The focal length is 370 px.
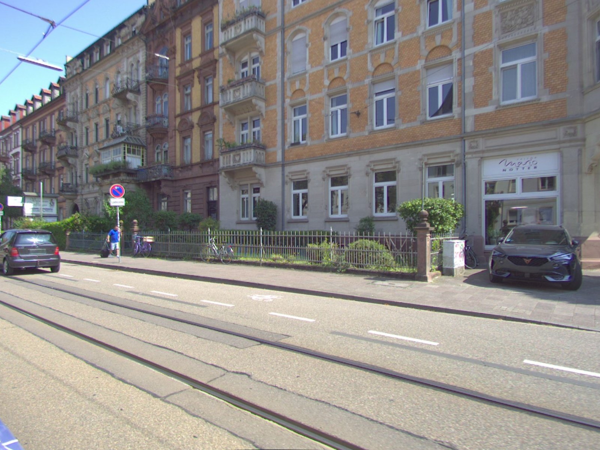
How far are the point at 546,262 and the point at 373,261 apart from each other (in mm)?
4159

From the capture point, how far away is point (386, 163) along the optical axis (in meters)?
17.5

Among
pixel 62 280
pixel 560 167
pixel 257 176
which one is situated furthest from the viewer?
pixel 257 176

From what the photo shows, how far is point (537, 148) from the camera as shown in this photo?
46.0 feet

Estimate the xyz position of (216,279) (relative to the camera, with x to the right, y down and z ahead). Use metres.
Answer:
(-2.58, 1.63, 11.41)

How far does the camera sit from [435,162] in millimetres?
16274

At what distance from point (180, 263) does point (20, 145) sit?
160 feet

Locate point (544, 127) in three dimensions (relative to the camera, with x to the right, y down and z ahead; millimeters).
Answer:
(8605, -3339, 13791)

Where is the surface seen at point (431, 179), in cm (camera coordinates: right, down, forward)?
(560, -192, 1644)

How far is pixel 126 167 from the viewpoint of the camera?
27.9m

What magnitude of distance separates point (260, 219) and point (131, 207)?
316 inches

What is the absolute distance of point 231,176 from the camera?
75.7ft

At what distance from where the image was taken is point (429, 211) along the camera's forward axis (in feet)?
41.2

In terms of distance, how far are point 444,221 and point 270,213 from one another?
10.0m

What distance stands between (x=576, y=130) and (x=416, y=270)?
8.00m

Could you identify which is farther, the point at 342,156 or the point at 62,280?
the point at 342,156

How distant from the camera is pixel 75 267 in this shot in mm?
14582

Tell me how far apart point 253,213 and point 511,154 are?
13624 mm

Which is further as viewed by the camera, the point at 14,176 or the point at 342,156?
the point at 14,176

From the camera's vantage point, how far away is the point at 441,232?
11.4 meters

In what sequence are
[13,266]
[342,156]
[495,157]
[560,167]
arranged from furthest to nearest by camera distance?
1. [342,156]
2. [495,157]
3. [560,167]
4. [13,266]

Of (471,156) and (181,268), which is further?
(471,156)

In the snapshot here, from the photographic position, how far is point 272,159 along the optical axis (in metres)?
21.5
